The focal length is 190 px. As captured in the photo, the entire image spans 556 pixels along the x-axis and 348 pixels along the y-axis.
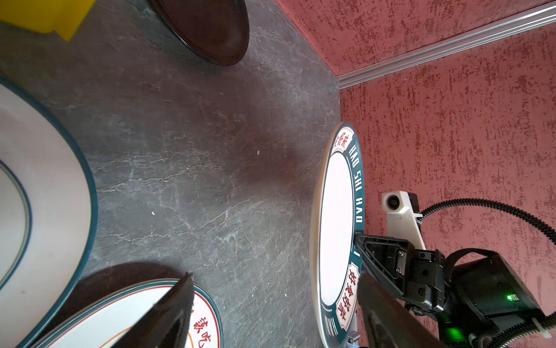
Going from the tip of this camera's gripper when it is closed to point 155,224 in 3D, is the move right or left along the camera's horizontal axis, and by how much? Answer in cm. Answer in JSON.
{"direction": "left", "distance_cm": 11.5}

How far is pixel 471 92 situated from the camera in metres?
0.556

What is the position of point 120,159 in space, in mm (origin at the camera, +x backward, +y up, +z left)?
(-168, 11, 134)

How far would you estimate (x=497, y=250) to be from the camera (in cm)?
52.2

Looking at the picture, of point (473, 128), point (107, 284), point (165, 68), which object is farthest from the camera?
point (473, 128)

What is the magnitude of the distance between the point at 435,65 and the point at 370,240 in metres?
0.641

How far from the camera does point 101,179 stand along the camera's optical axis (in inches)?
6.20

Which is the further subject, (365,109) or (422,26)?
(365,109)

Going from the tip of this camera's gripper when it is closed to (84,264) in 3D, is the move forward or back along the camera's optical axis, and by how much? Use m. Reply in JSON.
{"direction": "forward", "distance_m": 0.040}

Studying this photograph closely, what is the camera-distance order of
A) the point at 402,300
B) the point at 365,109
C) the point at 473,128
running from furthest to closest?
1. the point at 365,109
2. the point at 473,128
3. the point at 402,300

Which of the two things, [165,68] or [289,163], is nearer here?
[165,68]

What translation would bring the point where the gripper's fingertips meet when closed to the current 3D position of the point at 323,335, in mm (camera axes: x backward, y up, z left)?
(-46, -58, -35)

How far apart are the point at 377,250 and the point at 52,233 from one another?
320 millimetres

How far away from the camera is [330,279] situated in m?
0.191

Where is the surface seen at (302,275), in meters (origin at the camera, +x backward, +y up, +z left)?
(-0.414, -0.203, -0.056)

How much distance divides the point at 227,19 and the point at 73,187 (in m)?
0.256

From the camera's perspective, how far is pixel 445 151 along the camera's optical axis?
586 mm

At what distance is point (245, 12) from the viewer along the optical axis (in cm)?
28.1

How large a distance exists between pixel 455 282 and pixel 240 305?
0.912ft

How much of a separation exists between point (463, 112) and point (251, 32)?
63.4 centimetres

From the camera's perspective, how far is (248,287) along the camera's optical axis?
283mm

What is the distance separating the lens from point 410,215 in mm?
287

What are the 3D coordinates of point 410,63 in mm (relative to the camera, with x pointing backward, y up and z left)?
(-627, 328, -431)

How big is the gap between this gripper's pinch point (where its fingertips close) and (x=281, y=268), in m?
0.282

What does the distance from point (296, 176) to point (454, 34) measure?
0.603m

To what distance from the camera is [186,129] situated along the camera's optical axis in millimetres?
219

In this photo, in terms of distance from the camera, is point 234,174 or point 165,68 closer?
point 165,68
